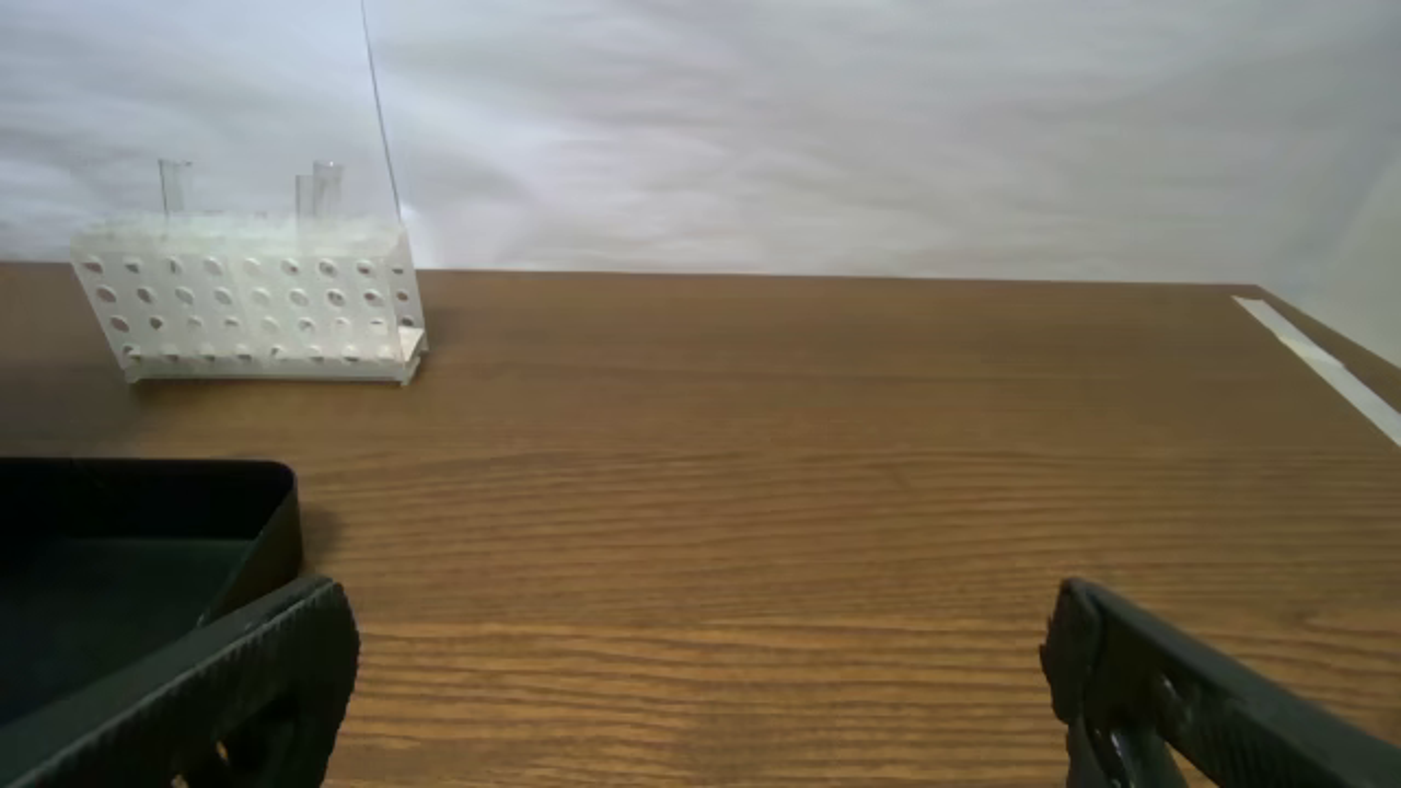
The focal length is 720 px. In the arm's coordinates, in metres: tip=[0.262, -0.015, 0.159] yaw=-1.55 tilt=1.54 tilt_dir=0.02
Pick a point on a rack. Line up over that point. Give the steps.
Rack: at (250, 307)
Where the gripper would land: below the image
Offset right in the image ≈ -0.275 m
Offset up in the image ≈ 0.327 m
Image right, in the arm's axes = (cos(yaw), sin(yaw)) = (cos(-1.55), sin(-1.55)) = (0.021, -1.000)
Image up, in the arm's axes = (-sin(yaw), cos(yaw)) = (1.000, 0.021)
Move = offset right × image right + offset up × image up = -0.275 × (0.021, -1.000) + 0.327 × (1.000, 0.021) = (0.321, 0.282) m
Target = tip + move = (0.262, -0.015) + (0.321, 0.282) = (0.583, 0.267) m
Length of the move = √(0.321² + 0.282²) = 0.427 m
Lined up before moving (within 0.02 m)? 0.427 ≥ 0.02, so no
